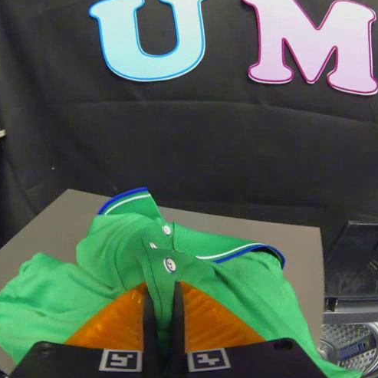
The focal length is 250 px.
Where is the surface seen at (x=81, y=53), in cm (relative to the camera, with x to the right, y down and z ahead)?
(-34.4, -50.5, 65.2)

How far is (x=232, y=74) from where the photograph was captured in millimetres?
602

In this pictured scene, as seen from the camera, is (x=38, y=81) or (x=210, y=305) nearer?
(x=210, y=305)

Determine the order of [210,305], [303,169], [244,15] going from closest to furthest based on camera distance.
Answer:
[210,305] → [244,15] → [303,169]

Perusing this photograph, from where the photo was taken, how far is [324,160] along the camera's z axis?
0.68 m

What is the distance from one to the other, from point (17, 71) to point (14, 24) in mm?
250

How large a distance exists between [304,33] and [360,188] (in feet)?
1.85

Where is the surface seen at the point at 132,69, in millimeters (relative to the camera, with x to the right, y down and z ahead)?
(-162, -406, 652)

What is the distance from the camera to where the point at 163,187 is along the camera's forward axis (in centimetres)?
87.2

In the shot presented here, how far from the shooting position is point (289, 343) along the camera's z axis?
7.1 centimetres

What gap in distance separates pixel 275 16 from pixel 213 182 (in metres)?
0.60

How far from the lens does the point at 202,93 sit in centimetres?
65.4

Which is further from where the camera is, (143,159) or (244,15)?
(143,159)

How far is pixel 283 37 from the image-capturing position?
0.49 metres

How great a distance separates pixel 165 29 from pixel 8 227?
47.04 inches

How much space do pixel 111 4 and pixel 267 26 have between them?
456 millimetres

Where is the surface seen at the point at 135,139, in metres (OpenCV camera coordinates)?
(-0.175, -0.185, 0.796)

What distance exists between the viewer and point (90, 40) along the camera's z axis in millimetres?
616

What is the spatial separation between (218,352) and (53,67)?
97.7cm

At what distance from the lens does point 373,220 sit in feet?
2.38

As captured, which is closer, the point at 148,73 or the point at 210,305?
the point at 210,305

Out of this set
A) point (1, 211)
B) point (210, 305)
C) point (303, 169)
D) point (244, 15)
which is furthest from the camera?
point (1, 211)

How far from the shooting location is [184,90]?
0.66 meters
